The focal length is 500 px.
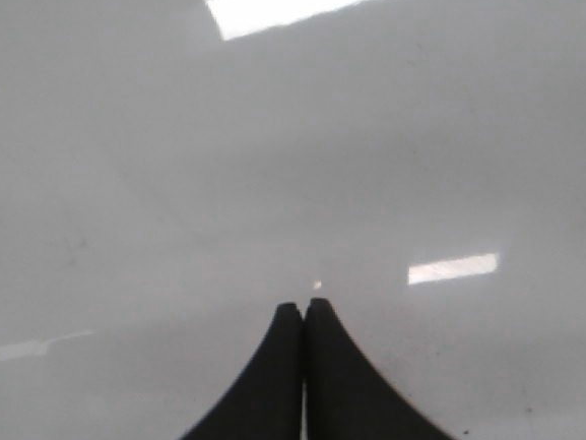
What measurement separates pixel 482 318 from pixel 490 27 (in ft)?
0.35

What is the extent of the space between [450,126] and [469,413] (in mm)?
103

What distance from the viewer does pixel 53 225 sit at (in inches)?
8.23

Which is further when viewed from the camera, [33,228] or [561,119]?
[33,228]

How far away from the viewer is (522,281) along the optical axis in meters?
0.18

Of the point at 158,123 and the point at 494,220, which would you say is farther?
the point at 158,123

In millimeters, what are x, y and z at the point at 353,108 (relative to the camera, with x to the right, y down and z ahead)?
(23, -43, 189)

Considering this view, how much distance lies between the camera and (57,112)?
8.30 inches

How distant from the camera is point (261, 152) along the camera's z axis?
0.639ft

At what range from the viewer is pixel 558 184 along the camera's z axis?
175 millimetres

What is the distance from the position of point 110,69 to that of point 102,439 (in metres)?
0.15

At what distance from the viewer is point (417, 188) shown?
0.18 m

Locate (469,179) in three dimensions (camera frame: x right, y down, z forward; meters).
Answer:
(0.065, -0.015, 0.181)

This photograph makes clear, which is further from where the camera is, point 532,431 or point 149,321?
point 149,321

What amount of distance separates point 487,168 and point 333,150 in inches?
2.24

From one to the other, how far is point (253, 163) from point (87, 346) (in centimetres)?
9.9

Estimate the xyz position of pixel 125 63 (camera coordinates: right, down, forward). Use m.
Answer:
(-0.069, -0.065, 0.207)

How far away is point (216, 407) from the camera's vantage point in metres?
0.07

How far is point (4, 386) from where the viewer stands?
213 millimetres

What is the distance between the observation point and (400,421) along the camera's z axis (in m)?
0.07

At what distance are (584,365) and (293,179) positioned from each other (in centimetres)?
12.2
